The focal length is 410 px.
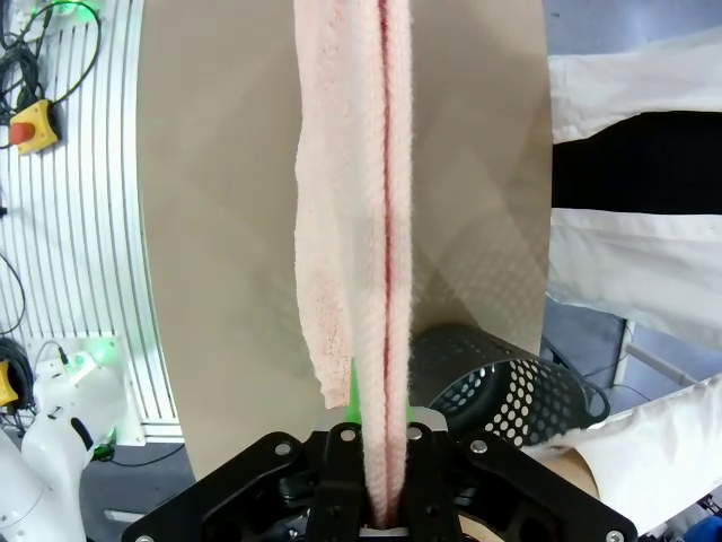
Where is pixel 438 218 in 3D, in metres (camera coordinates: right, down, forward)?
(0.105, -0.084, 0.558)

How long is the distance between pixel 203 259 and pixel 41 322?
0.443 m

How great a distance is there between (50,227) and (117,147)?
0.203 meters

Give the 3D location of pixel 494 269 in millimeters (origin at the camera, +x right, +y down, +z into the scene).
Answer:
(197, -15, 590)

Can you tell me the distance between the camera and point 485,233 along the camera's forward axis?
57.4 centimetres

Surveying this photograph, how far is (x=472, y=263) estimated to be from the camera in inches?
22.91

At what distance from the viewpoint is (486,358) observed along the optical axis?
1.356 ft

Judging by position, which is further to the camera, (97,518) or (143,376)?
(97,518)

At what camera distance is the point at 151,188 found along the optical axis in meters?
0.486

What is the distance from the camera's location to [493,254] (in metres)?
0.584

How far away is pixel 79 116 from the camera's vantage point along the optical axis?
21.86 inches

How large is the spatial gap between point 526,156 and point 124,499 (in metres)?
2.143

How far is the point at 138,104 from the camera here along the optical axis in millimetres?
455

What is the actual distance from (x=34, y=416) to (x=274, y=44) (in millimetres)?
868

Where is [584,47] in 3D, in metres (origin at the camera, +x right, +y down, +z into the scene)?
(0.975, -1.015, 1.401)

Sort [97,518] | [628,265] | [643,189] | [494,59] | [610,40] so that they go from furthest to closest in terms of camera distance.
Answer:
1. [97,518]
2. [610,40]
3. [494,59]
4. [628,265]
5. [643,189]

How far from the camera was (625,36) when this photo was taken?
1409 millimetres

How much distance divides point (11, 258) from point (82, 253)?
0.615 feet

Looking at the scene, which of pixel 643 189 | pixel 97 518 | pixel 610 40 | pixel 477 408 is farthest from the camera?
pixel 97 518

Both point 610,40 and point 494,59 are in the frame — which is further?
point 610,40

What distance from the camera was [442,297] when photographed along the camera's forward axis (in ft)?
1.928

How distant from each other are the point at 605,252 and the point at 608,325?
155.7 centimetres

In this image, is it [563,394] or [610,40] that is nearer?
[563,394]
